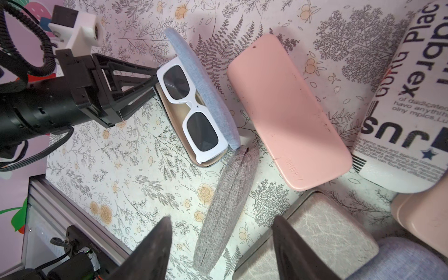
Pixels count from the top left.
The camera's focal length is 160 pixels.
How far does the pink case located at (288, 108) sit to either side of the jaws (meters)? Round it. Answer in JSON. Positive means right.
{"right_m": 0.07}
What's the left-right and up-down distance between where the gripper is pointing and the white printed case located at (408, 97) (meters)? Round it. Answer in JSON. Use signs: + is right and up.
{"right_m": 0.16, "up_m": 0.06}
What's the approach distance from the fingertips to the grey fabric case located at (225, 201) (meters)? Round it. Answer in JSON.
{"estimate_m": 0.08}
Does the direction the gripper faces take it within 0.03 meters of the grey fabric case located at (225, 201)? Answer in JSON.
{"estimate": false}
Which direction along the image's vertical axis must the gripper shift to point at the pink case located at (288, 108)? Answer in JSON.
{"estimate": "up"}
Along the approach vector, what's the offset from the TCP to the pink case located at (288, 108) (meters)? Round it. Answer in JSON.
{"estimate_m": 0.11}
